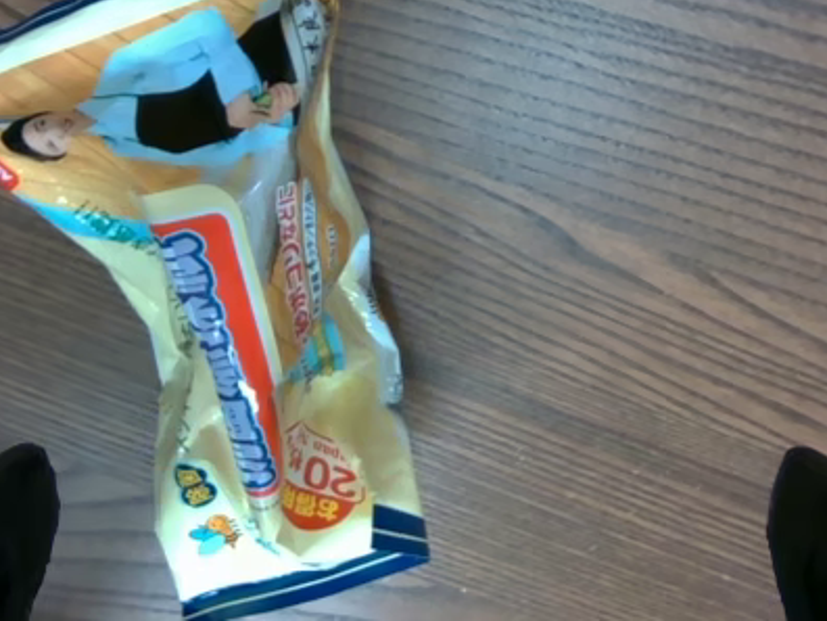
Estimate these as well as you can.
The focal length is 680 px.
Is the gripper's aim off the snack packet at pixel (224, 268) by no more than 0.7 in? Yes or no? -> no
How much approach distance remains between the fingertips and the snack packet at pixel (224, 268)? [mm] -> 80 mm
